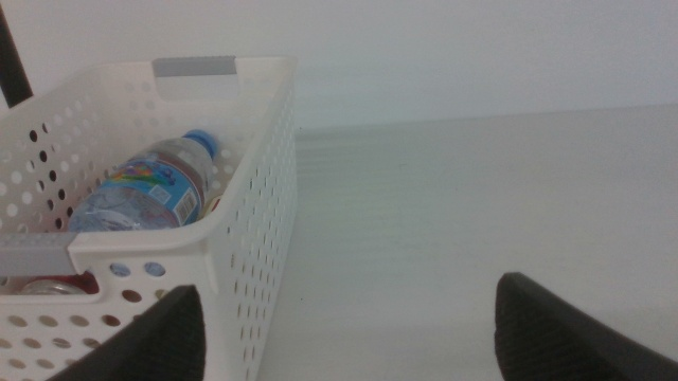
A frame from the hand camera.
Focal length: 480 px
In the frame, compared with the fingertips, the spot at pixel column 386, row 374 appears lower.
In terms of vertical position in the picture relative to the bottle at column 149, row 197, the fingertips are further down.
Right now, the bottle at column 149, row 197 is 23.7 cm from the gripper tips.
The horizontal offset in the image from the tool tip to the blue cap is 13.3 cm to the left.
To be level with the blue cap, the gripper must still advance 32.9 cm.
